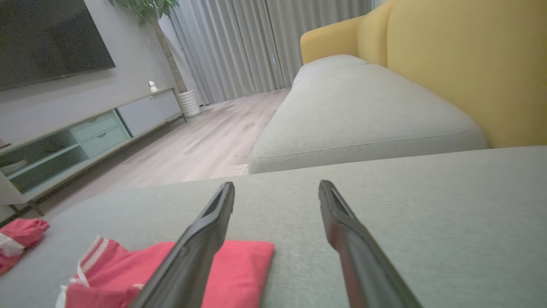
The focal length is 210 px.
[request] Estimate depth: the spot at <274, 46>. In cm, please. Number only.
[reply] 320.9
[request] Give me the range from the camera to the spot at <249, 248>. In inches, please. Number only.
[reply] 8.1
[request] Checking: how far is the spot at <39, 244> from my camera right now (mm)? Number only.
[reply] 359
